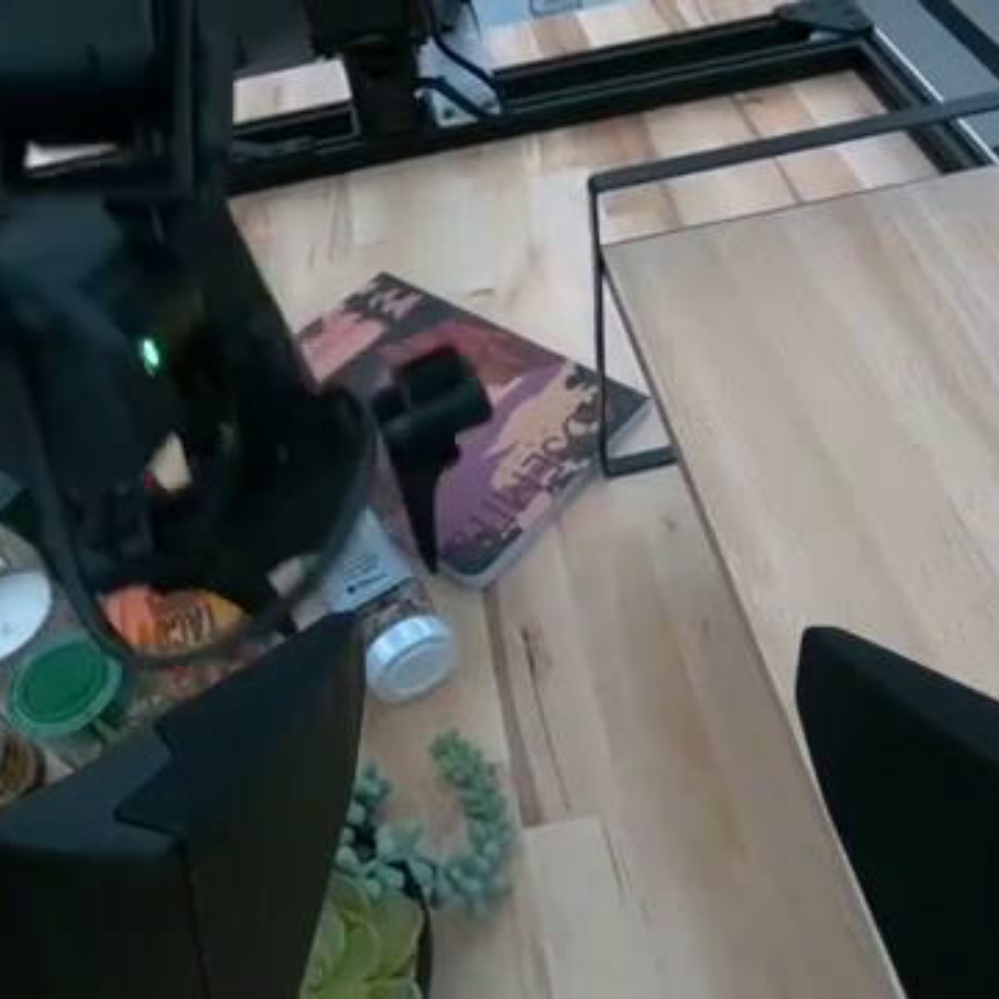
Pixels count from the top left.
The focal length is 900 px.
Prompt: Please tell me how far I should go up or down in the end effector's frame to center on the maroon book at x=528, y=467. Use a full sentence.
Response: The TCP, moving up or down in the gripper's frame to center on the maroon book at x=528, y=467, needs to go 9.9 cm down.

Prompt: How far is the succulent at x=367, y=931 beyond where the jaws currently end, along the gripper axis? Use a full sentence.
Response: Ignoring sideways offset, the succulent at x=367, y=931 is ahead of the fingertips along the gripper's axis by 12.8 cm.

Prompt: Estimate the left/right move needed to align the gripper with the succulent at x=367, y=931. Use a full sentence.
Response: The TCP must translate sideways to align with the succulent at x=367, y=931, by 5.5 cm left.

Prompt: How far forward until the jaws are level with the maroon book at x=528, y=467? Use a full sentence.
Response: Along the gripper's pointing direction, the maroon book at x=528, y=467 lies ahead of the fingertips by 37.2 cm.

